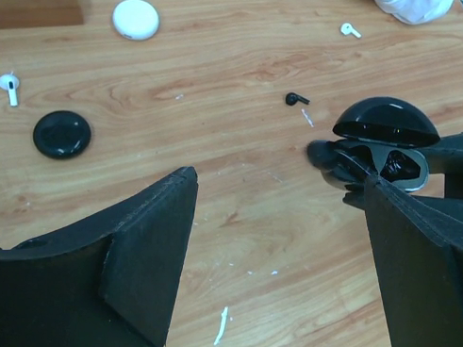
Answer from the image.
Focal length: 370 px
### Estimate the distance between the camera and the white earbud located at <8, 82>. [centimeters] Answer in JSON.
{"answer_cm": 35.2}

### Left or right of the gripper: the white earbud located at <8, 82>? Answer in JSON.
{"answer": "left"}

